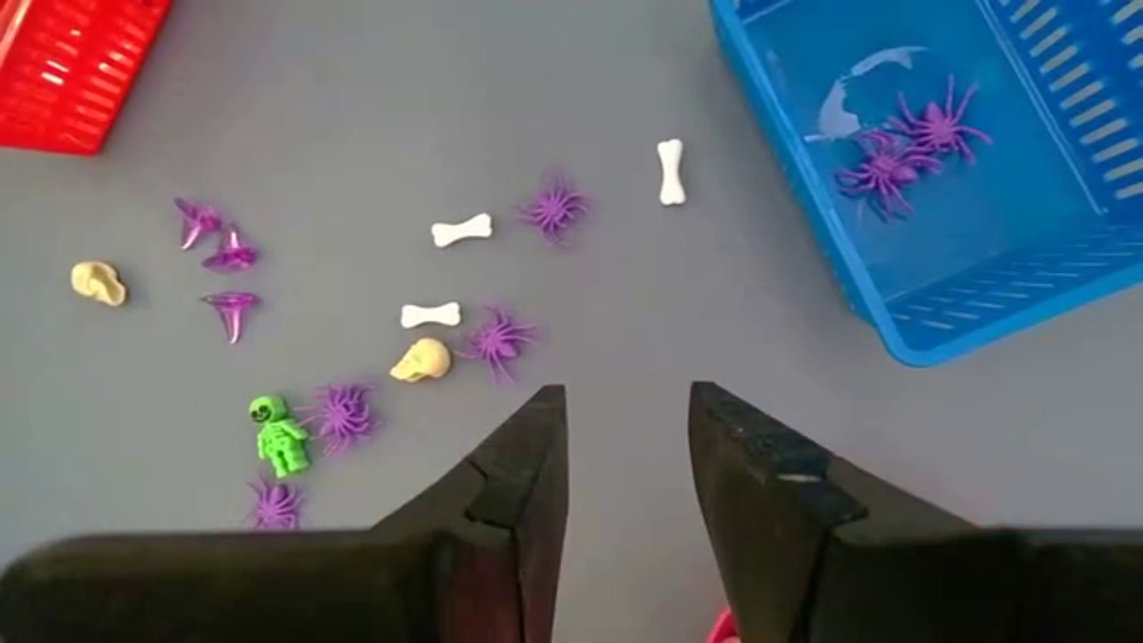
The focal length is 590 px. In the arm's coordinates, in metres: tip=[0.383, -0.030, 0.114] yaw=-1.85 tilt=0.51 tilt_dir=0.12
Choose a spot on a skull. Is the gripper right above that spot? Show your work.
Skull: at (420, 363)
Spot straight below the gripper: (667, 401)
Error right in the image ≈ -0.095 m
Error up in the image ≈ 0.014 m
Image right, in the arm's axes = (cos(yaw), sin(yaw)) = (cos(-1.85), sin(-1.85)) = (-0.276, -0.961)
Image up, in the arm's axes = (-sin(yaw), cos(yaw)) = (0.961, -0.276)
Move = error right × image right + error up × image up = -0.095 × (-0.276, -0.961) + 0.014 × (0.961, -0.276) = (0.040, 0.087) m
New position = tip + move = (0.383, -0.030) + (0.040, 0.087) = (0.423, 0.057) m
Length of the move = √(0.040² + 0.087²) = 0.096 m
Lined up (within 0.02 m)? 0.096 ≥ 0.02, so no
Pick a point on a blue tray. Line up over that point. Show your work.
Blue tray: at (1001, 268)
Spot straight below the gripper: (667, 401)
Error right in the image ≈ 0.112 m
Error up in the image ≈ 0.046 m
Image right, in the arm's axes = (cos(yaw), sin(yaw)) = (cos(-1.85), sin(-1.85)) = (-0.276, -0.961)
Image up, in the arm's axes = (-sin(yaw), cos(yaw)) = (0.961, -0.276)
Move = error right × image right + error up × image up = 0.112 × (-0.276, -0.961) + 0.046 × (0.961, -0.276) = (0.013, -0.120) m
New position = tip + move = (0.383, -0.030) + (0.013, -0.120) = (0.396, -0.150) m
Length of the move = √(0.013² + (-0.120)²) = 0.121 m
Lined up already (within 0.02 m)? 0.121 ≥ 0.02, so no
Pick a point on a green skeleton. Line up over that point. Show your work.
Green skeleton: at (277, 434)
Spot straight below the gripper: (667, 401)
Error right in the image ≈ -0.158 m
Error up in the image ≈ -0.014 m
Image right, in the arm's axes = (cos(yaw), sin(yaw)) = (cos(-1.85), sin(-1.85)) = (-0.276, -0.961)
Image up, in the arm's axes = (-sin(yaw), cos(yaw)) = (0.961, -0.276)
Move = error right × image right + error up × image up = -0.158 × (-0.276, -0.961) + (-0.014) × (0.961, -0.276) = (0.030, 0.156) m
New position = tip + move = (0.383, -0.030) + (0.030, 0.156) = (0.413, 0.126) m
Length of the move = √(0.030² + 0.156²) = 0.159 m
Lined up already (within 0.02 m)? 0.159 ≥ 0.02, so no
